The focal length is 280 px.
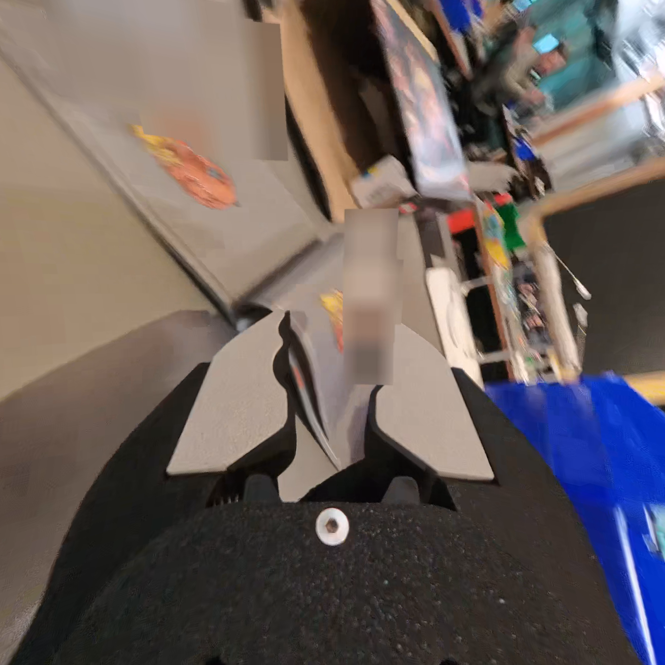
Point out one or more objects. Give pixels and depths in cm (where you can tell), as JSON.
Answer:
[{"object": "open instruction booklet", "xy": [230, 118]}, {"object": "loose page", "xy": [333, 398], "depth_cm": 25.6}]

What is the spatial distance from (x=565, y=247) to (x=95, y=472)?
615mm

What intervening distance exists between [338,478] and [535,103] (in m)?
5.001

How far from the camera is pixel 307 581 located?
43 millimetres

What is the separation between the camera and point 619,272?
0.426m

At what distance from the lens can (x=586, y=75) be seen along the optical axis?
4.589 metres

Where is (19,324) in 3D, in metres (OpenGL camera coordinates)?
(-0.137, 0.004, -0.122)

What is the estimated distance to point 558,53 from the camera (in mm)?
4279

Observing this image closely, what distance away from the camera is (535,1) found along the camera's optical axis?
4428mm

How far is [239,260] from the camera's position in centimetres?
20.4

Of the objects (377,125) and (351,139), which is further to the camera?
(377,125)

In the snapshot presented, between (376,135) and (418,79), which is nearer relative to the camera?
(418,79)

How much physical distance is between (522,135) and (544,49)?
7.652 ft

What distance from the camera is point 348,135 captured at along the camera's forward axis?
0.362 meters

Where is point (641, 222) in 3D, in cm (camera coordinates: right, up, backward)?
(45.3, 16.1, -40.8)

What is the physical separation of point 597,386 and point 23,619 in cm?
48.7

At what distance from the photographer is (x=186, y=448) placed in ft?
0.218
